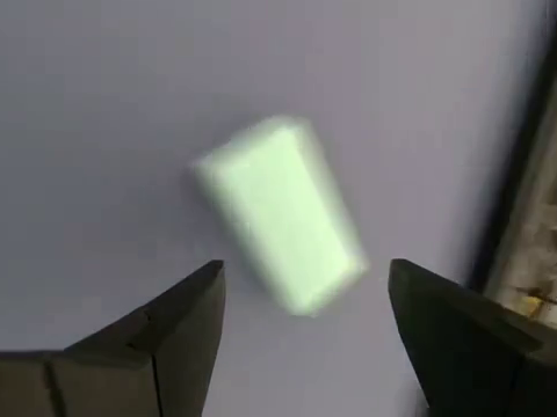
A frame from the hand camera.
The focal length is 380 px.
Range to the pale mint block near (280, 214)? 105 mm
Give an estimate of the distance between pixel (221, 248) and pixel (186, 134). 36 mm
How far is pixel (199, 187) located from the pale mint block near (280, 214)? 24 mm
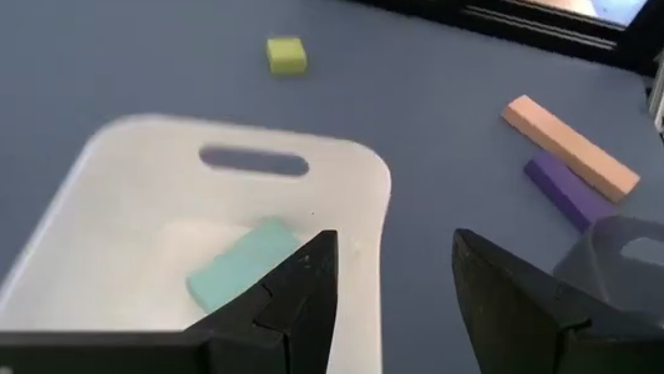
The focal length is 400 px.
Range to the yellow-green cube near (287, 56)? 348 mm
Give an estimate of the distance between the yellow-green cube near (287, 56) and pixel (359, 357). 248 mm
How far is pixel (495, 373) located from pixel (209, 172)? 180 mm
